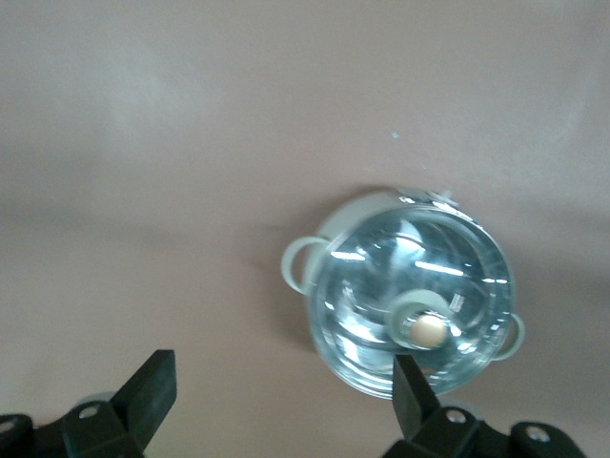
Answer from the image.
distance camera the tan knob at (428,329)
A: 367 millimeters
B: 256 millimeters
A
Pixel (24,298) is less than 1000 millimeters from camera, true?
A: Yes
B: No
A
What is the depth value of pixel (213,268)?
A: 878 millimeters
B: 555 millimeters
B
